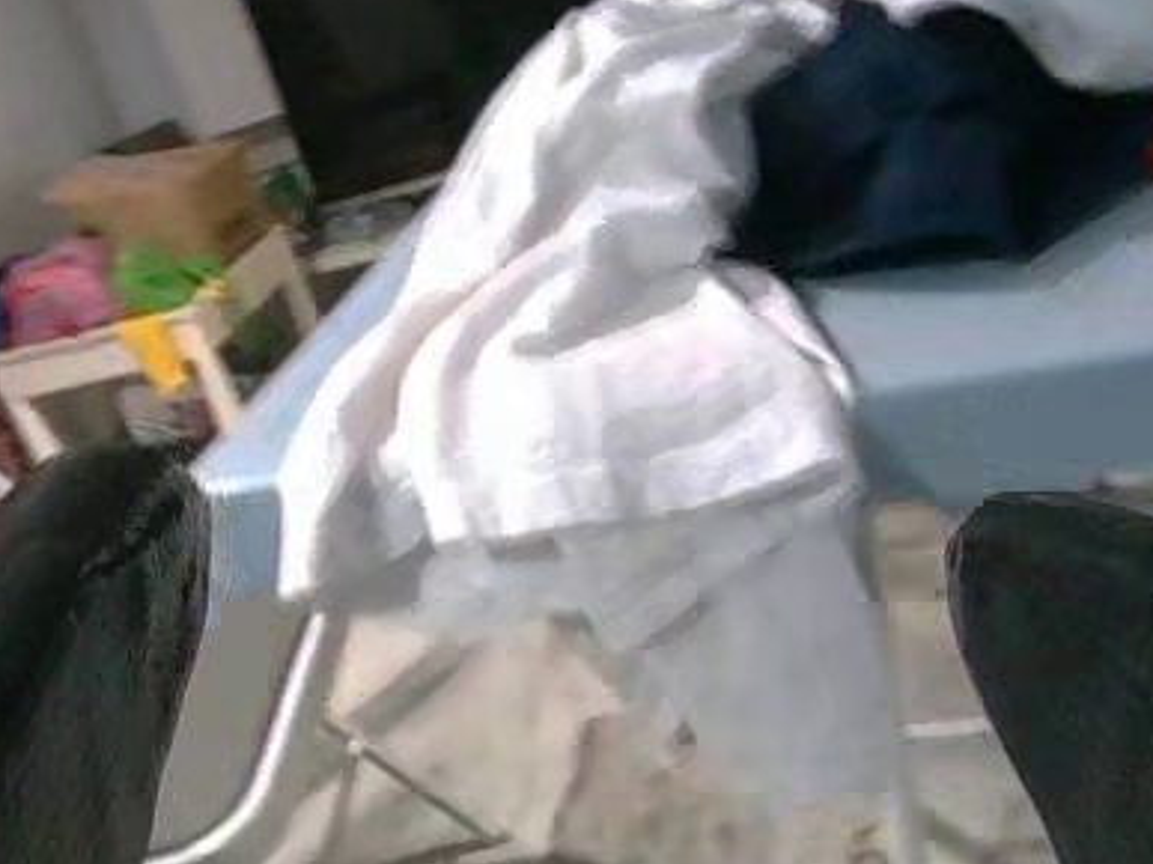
Find the depth of the blue cloth located at column 919, row 144.
(A) 13 cm
(B) 22 cm
(C) 38 cm
(D) 66 cm
C
Need the blue cloth located at column 919, row 144's length.
(A) 21 cm
(B) 8 cm
(C) 13 cm
(D) 5 cm
C
